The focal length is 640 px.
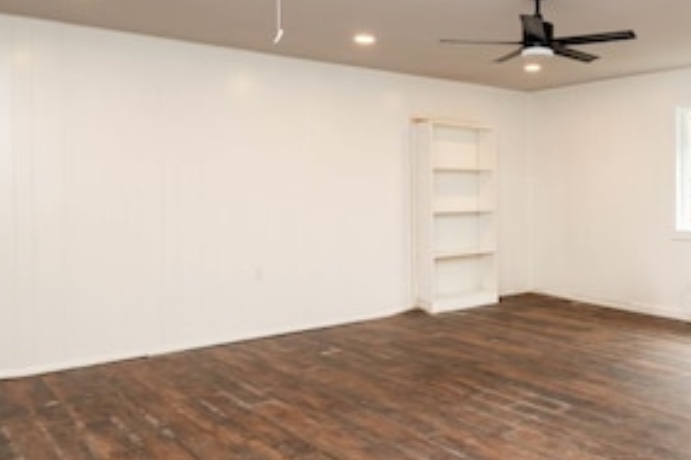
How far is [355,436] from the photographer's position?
3.62 meters

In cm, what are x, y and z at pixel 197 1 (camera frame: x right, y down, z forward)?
(-90, -151, 446)

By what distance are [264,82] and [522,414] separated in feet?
12.7

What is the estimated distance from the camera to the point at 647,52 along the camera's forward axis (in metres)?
5.20

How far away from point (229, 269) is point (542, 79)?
12.6 feet

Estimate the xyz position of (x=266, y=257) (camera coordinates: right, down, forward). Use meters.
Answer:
(-0.63, 0.24, 6.21)

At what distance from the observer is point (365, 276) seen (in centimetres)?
674

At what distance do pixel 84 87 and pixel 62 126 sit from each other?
0.34 meters

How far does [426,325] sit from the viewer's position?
20.5ft

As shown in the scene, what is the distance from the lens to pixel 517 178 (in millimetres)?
7743

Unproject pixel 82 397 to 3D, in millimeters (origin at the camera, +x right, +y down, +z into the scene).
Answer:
(-1595, 1065, 4717)

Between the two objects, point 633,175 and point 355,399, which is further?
point 633,175

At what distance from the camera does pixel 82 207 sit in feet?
18.2

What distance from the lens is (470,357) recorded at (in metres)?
5.00

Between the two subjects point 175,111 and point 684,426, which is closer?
point 684,426

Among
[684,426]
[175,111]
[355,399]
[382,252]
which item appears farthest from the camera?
[382,252]

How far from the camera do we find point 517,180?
7.74 m

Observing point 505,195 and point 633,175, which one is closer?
point 633,175

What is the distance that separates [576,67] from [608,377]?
3.26 metres

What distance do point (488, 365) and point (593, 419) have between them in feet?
4.31

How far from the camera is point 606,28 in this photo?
14.7ft

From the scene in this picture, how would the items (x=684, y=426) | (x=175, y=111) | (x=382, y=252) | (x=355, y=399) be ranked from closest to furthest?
(x=684, y=426), (x=355, y=399), (x=175, y=111), (x=382, y=252)

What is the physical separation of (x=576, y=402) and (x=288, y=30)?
3482mm
